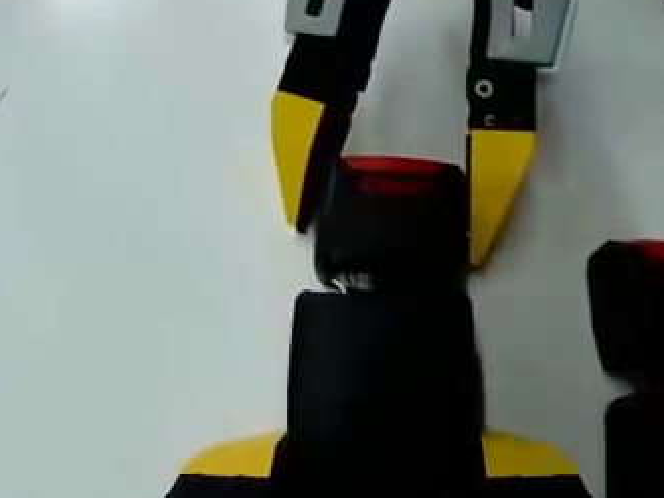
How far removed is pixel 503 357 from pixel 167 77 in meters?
0.220

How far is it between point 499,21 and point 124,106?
196 millimetres

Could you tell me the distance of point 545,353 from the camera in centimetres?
13.0

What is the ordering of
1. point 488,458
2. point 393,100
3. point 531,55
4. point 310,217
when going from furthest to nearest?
1. point 393,100
2. point 310,217
3. point 531,55
4. point 488,458

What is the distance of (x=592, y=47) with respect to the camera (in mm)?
204

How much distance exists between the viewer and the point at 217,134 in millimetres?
190

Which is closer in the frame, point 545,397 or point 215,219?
point 545,397

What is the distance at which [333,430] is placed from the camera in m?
0.097

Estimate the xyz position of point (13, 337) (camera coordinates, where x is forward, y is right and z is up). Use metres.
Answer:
(0.151, -0.145, -0.041)

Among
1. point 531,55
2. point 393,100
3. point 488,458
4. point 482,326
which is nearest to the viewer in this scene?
point 488,458

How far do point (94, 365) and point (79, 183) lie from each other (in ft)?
0.312

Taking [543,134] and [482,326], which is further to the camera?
[543,134]

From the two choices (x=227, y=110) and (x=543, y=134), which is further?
(x=227, y=110)

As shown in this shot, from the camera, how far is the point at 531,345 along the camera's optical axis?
132mm

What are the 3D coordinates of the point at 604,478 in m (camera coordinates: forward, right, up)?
(0.106, 0.088, -0.078)

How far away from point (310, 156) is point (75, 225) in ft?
0.389

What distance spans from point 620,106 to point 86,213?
275mm

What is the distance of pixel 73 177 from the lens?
190 millimetres

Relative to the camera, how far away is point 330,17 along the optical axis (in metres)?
0.133

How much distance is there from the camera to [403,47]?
21.0 cm

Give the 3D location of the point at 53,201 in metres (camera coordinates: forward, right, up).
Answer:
(0.184, -0.143, 0.022)

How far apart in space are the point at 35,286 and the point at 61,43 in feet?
0.744

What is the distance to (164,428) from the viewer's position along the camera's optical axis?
0.429ft
